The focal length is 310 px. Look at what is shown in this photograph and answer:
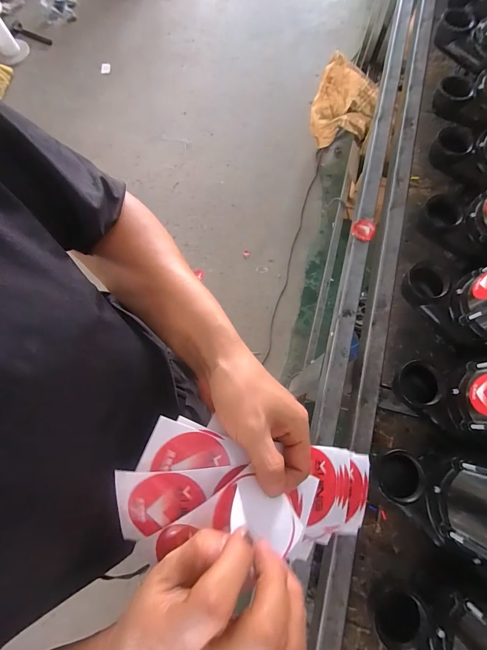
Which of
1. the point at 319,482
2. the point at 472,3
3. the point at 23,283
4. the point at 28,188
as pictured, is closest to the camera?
the point at 23,283

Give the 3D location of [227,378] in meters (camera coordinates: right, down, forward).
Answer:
(-0.014, 0.046, 0.263)

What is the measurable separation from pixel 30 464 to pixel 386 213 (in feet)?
2.495

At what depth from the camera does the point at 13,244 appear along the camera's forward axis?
190 mm

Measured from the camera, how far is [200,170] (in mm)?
1827

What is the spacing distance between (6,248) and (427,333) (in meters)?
0.662

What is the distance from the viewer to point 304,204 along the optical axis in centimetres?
172.6

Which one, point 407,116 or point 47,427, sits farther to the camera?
point 407,116

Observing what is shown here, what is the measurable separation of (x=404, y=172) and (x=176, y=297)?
0.715 metres

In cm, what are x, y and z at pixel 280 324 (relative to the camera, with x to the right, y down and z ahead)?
(17.0, -0.1, 143.0)

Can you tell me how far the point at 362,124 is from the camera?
1564mm

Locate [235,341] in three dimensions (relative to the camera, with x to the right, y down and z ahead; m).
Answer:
(-0.007, 0.015, 0.282)

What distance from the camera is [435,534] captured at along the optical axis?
1.473 feet

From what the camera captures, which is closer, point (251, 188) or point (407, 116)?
point (407, 116)

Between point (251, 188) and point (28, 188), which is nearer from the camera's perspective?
point (28, 188)

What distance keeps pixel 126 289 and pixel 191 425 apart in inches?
6.45

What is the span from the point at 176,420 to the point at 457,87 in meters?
0.880

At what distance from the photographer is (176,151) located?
1811 millimetres

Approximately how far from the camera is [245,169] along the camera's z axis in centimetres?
183.3

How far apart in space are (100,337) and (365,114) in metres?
1.871

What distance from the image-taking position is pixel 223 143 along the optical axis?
1864 mm

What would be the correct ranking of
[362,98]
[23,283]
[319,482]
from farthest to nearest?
[362,98] → [319,482] → [23,283]

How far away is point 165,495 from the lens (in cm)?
25.5
